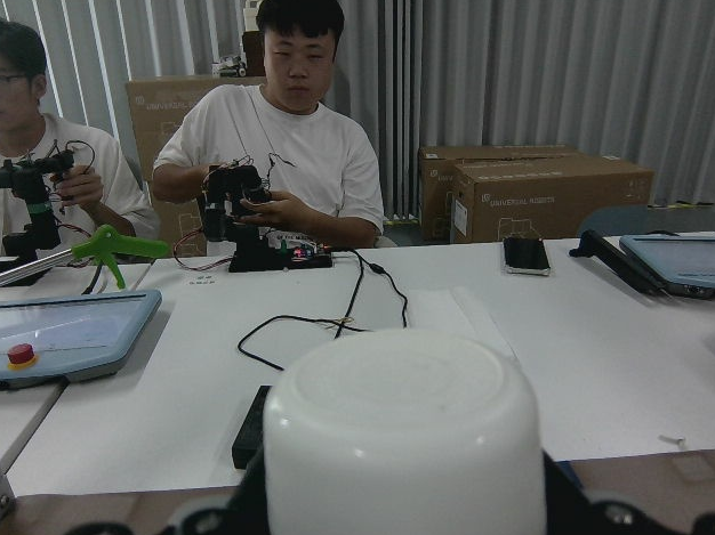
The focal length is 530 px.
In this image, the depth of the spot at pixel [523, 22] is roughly 9.9 ft.
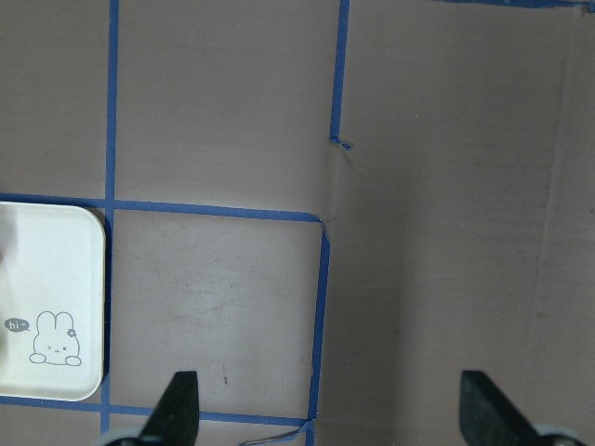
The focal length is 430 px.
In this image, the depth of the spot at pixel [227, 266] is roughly 1.6 ft.
